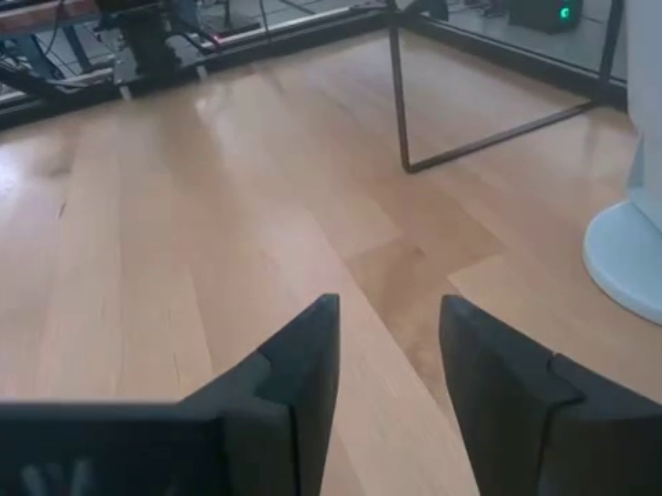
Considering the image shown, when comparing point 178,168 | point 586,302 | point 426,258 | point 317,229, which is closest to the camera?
point 586,302

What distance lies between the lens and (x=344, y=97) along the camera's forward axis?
0.507 m

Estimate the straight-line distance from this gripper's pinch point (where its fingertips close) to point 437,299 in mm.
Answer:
148

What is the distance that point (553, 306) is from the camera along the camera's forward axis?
0.233 metres

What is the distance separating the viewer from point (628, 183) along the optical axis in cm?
25.5

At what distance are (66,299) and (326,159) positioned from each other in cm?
22.8

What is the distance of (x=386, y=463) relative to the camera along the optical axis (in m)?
0.184

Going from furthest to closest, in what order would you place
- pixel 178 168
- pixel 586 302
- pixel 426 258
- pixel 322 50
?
1. pixel 322 50
2. pixel 178 168
3. pixel 426 258
4. pixel 586 302

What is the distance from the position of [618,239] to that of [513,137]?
0.533 feet

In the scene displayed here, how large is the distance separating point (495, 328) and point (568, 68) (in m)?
0.447

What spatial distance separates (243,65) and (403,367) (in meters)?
0.575

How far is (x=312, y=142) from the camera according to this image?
428 mm

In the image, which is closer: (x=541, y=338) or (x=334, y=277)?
(x=541, y=338)

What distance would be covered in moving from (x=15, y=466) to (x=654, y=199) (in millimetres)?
261

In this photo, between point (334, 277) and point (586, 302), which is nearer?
point (586, 302)

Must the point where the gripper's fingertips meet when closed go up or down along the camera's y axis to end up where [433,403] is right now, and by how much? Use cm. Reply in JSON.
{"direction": "down", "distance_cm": 5.3}

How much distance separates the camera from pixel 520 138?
37.5cm

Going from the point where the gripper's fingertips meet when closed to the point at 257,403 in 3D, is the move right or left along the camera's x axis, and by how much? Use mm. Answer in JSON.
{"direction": "left", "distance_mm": 24}

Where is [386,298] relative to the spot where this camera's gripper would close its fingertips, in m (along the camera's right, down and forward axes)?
(0.018, 0.011, 0.148)

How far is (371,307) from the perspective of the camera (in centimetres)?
25.3

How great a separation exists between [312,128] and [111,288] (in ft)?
0.810

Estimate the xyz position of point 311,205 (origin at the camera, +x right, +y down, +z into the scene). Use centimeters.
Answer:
(-1.5, -3.2, 34.3)

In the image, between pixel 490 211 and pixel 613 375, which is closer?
pixel 613 375

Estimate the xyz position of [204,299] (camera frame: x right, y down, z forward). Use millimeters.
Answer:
(-78, 32, 280)

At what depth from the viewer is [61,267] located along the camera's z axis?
1.090 feet

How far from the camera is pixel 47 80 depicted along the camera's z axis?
1.971ft

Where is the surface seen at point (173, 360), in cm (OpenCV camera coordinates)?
(-8.6, 6.1, 24.7)
